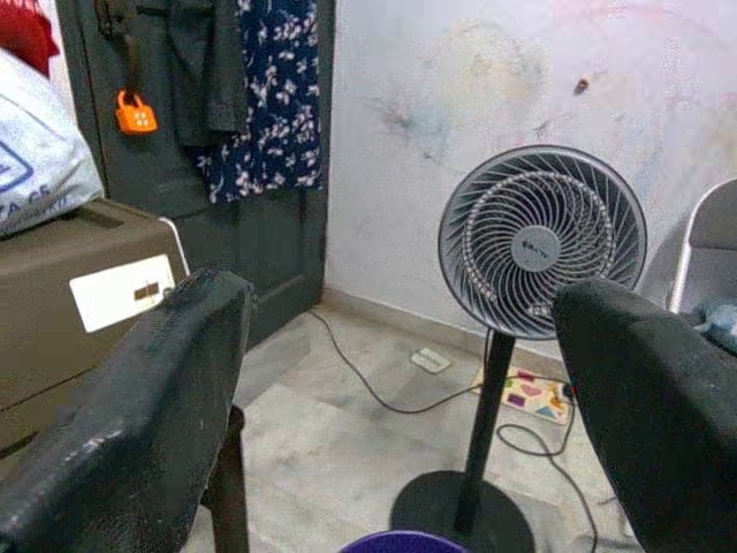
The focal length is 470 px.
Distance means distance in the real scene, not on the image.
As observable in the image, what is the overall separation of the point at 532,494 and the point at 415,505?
0.943 feet

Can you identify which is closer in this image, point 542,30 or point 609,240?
point 609,240

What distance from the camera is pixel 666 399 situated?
65 mm

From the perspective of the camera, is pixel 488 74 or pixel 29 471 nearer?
pixel 29 471

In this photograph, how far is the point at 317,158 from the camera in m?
1.355

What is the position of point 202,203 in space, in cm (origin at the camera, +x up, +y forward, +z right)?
(17.1, 115.9, -40.6)

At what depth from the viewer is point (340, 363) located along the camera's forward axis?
1.462 meters

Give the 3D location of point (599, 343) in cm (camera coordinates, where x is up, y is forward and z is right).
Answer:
(-1.3, 8.4, 4.2)

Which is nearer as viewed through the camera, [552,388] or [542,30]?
[542,30]

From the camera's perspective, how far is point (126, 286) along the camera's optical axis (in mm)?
454

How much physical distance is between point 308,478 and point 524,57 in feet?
3.860

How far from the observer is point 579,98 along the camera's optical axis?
1.194 m

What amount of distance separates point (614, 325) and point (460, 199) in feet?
1.911

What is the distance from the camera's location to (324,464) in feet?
3.626

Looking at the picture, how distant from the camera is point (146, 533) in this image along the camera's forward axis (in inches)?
2.37

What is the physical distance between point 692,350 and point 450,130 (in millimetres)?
1388

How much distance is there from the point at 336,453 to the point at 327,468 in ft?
0.172

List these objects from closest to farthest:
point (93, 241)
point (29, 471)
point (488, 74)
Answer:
1. point (29, 471)
2. point (93, 241)
3. point (488, 74)

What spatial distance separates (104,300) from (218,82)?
0.686 meters

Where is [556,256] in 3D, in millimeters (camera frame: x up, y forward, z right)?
(22, 616, 250)

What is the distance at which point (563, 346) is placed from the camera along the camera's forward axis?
10.0 centimetres

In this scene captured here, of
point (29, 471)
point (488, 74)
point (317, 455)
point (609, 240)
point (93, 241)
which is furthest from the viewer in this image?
point (488, 74)

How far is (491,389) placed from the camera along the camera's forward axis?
2.714 feet
